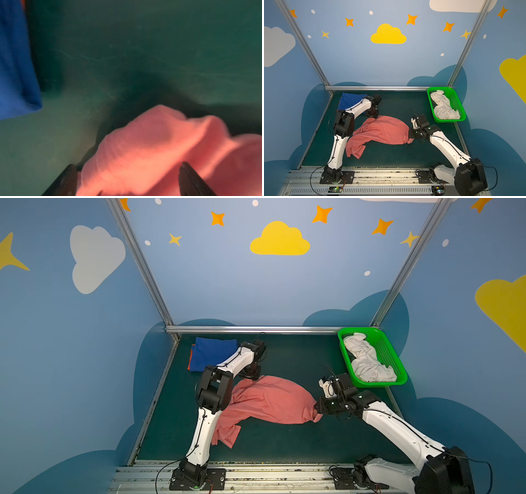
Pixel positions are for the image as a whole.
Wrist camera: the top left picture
Prompt: Can you confirm the salmon-pink t-shirt at <146, 150> lies to the right of the end effector? Answer yes or no.
Response: Yes.

Prompt: How far to go forward till I'm level with the salmon-pink t-shirt at <146, 150>? Use a full sentence.
Response: In the gripper's forward direction, the gap from the tips to the salmon-pink t-shirt at <146, 150> measures 1.5 centimeters.

